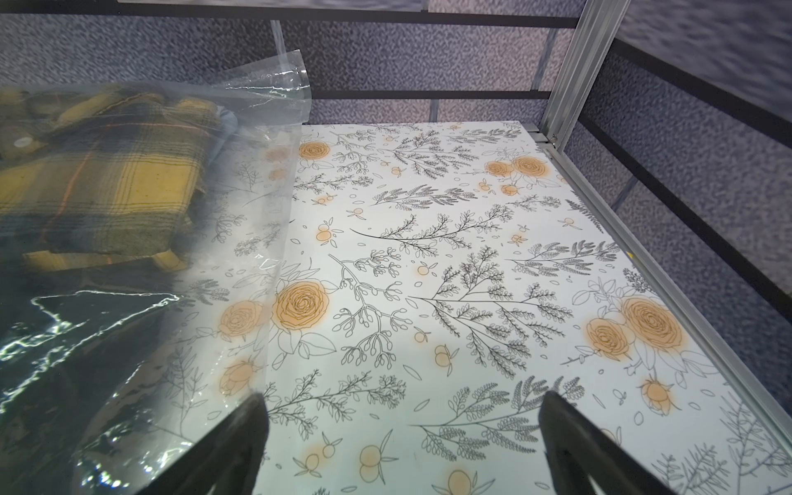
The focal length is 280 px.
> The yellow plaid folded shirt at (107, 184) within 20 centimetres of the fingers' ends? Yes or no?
no
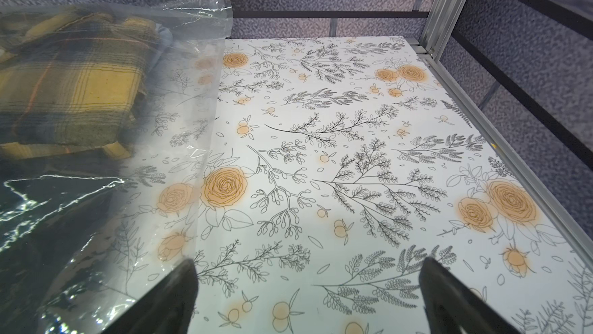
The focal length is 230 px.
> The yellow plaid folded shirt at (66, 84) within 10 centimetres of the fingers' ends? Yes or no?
no
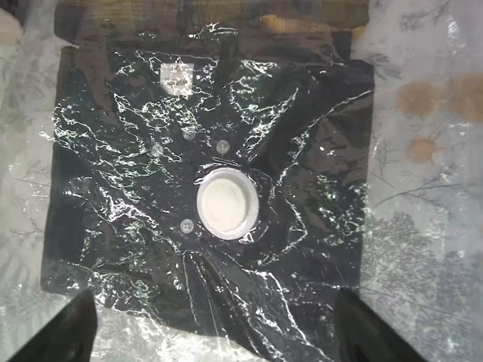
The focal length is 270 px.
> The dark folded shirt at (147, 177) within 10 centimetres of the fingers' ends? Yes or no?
no
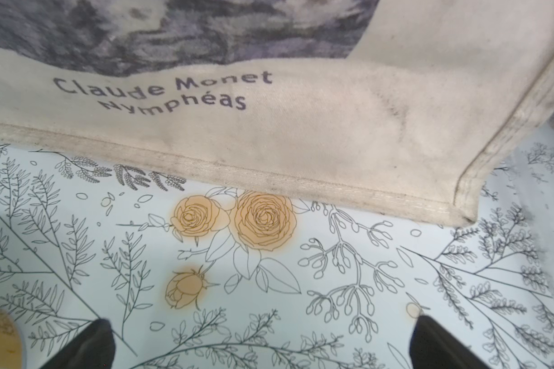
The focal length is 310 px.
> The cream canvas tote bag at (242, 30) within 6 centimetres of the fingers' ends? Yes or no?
no
